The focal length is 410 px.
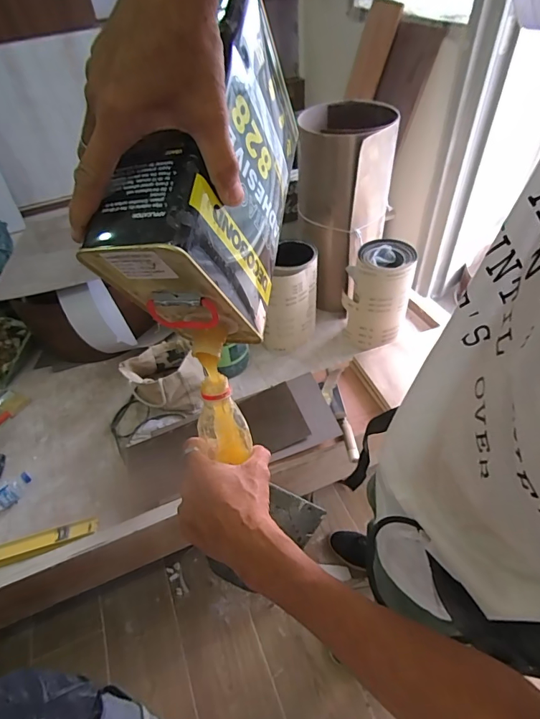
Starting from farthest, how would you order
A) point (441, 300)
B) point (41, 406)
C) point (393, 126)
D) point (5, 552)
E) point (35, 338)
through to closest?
point (441, 300), point (35, 338), point (41, 406), point (393, 126), point (5, 552)

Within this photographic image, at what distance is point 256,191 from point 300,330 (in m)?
0.99

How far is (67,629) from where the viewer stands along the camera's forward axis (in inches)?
46.91

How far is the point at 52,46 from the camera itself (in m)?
1.90

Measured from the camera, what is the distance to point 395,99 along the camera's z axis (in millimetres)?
1689

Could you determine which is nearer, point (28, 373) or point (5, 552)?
point (5, 552)

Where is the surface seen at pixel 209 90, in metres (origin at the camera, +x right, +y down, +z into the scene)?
(-0.037, -0.162, 0.246)

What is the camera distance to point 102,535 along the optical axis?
3.139 feet

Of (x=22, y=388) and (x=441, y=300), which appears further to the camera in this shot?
(x=441, y=300)

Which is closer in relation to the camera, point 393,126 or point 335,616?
point 335,616

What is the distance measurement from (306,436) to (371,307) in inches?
17.69

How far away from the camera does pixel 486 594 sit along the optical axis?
32.6 cm

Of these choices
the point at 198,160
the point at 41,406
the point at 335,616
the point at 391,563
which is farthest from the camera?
the point at 41,406

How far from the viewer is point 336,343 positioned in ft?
4.48

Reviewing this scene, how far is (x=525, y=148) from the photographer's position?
1.97m

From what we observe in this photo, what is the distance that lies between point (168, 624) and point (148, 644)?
0.07m

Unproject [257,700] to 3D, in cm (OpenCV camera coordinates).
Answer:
(-3.4, 88.1, 104.3)

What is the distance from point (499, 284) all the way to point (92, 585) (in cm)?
118.9

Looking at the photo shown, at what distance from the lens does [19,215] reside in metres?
2.20

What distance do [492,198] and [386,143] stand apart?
1.23 m

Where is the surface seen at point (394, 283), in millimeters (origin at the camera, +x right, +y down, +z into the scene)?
(351, -214, 1160)

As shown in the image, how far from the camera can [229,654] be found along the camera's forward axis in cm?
111.0

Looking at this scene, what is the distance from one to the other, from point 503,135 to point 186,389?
6.081 ft
